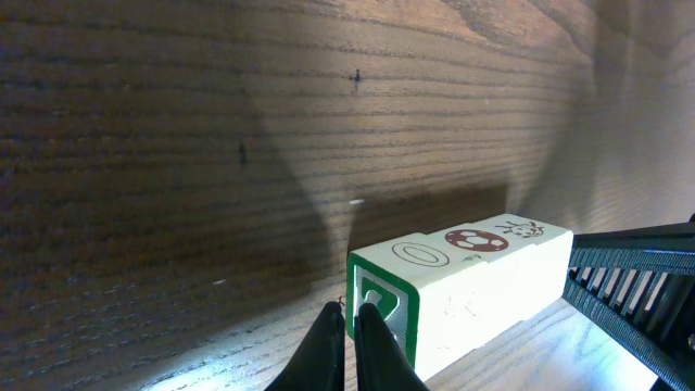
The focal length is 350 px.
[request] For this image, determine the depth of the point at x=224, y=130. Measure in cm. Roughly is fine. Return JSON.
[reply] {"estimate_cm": 8}
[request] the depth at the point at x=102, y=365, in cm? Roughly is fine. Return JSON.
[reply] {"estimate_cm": 7}
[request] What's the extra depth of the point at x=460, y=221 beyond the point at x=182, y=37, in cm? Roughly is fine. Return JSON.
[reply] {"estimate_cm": 7}
